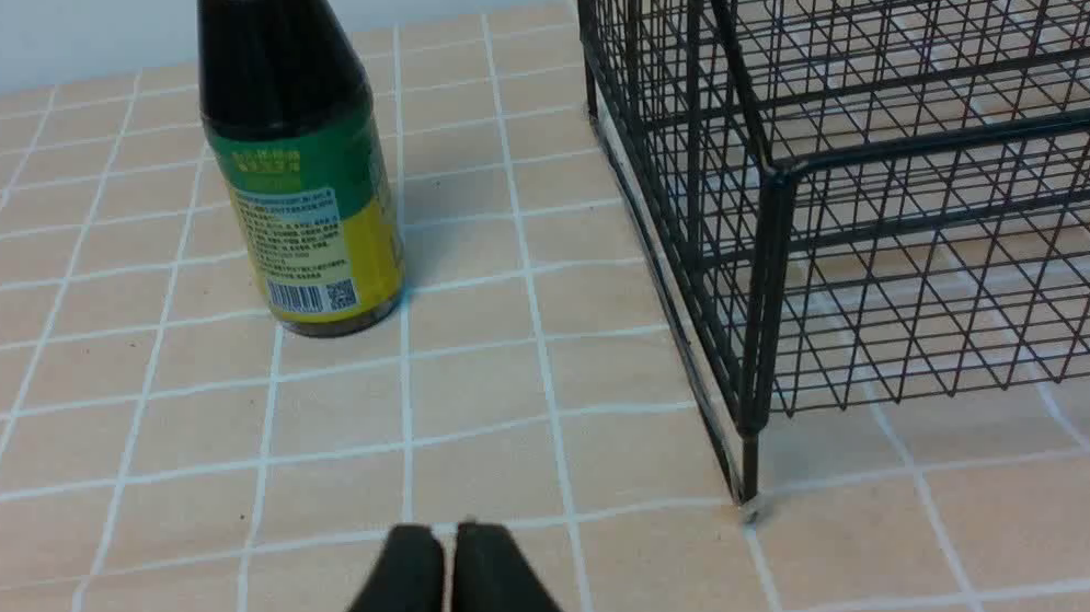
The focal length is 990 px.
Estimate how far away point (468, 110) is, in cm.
47.6
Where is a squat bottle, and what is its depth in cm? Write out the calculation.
Location: (298, 152)
Edge pixels: (213, 151), (374, 118)
Size in the image = sqrt((374 - 213)**2 + (151 - 118)**2) = 164 px
Physical size ~ 5.2 cm
Depth = focal length * physical size / size in the image = 990 * 5.2 / 164 = 31.4 cm
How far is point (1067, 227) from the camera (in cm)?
35.2
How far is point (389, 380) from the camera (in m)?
0.345
